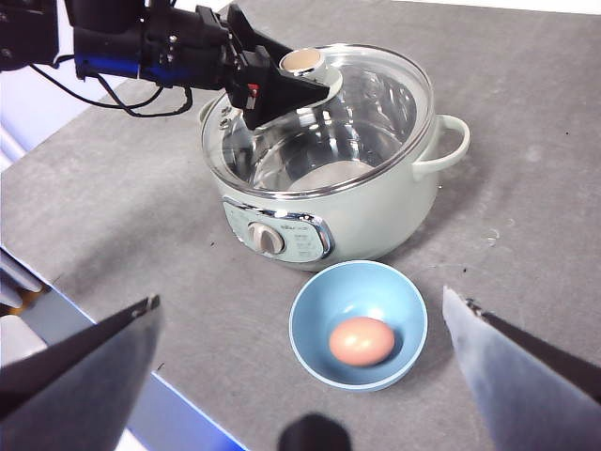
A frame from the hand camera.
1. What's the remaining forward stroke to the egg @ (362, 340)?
196 mm
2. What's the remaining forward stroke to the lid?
424 mm
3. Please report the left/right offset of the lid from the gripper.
28 mm to the right
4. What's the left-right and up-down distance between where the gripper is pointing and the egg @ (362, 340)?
48 mm to the right, 159 mm down
